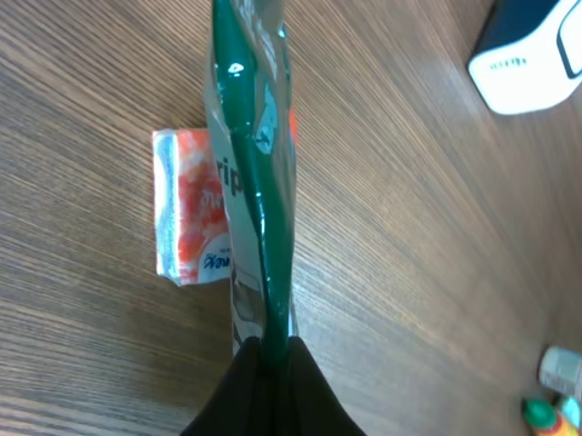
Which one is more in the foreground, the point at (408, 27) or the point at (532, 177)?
The point at (408, 27).
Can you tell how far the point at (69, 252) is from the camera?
17.5 cm.
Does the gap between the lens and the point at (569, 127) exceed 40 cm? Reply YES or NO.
YES.
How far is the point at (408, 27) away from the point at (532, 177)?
30.5 cm.
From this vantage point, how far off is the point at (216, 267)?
19.7 cm.
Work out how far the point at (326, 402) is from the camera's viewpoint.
6.3 cm.
